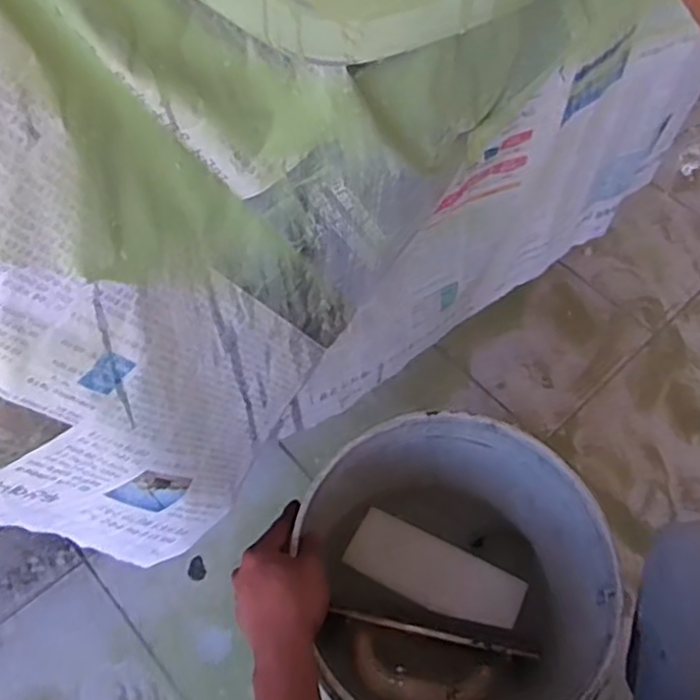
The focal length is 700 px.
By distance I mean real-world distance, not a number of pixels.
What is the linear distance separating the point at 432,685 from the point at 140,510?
0.409 m

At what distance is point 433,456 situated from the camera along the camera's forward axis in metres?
0.808

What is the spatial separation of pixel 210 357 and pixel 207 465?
0.096m

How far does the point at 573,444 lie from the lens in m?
1.092

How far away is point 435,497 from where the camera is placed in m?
0.832

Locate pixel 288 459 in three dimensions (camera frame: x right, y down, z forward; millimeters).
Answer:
(-93, 164, 1058)

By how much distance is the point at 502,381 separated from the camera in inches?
44.24

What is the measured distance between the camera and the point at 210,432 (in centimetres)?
47.1

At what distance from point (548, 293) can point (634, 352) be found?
0.563ft

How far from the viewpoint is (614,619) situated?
2.022 feet

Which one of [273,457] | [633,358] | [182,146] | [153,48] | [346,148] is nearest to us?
[153,48]

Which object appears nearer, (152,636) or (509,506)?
(509,506)

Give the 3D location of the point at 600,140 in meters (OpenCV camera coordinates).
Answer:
(0.246, -0.205, 0.691)

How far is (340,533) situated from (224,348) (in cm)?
42.1

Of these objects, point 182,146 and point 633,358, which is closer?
point 182,146

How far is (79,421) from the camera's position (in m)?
0.371

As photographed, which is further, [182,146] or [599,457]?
[599,457]

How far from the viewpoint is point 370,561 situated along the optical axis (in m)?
0.784

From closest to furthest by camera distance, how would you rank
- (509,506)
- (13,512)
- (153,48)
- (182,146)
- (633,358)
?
(153,48) → (182,146) → (13,512) → (509,506) → (633,358)

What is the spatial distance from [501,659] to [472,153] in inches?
19.80

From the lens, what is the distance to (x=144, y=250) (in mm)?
333

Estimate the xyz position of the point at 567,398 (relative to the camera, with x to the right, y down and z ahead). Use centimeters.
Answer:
(34.7, 7.7, 112.5)

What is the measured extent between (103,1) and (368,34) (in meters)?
0.122
